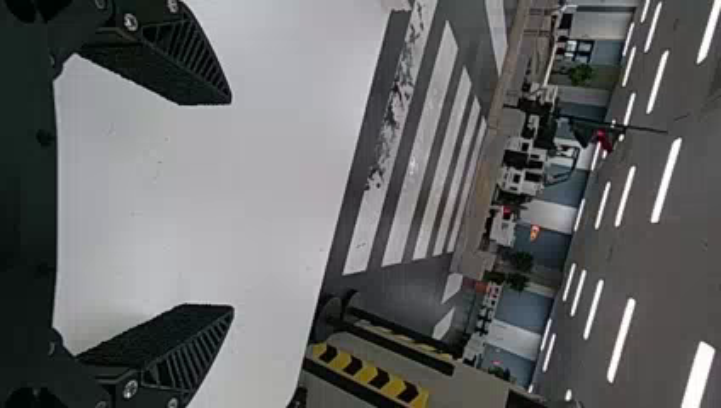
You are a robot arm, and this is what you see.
the spot at pixel 116,192 vs the spot at pixel 410,84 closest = The spot at pixel 116,192.
d(the spot at pixel 414,133, the spot at pixel 116,192) = 3.0 metres.
the spot at pixel 82,79 camera distance = 0.3 metres.
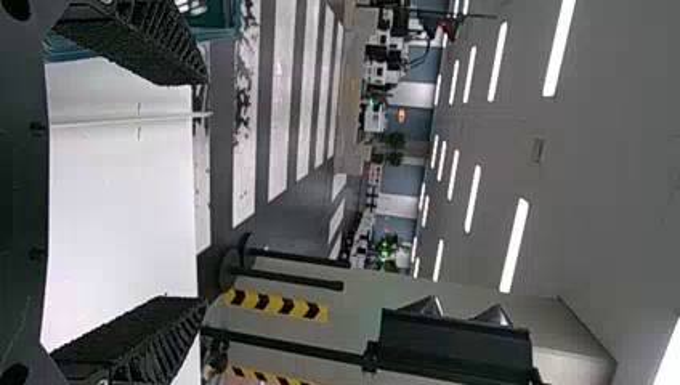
the spot at pixel 206,101 vs the spot at pixel 247,329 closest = The spot at pixel 206,101.
d(the spot at pixel 555,218, the spot at pixel 247,329) = 2.9 metres.
the spot at pixel 420,360 camera distance = 1.7 metres.
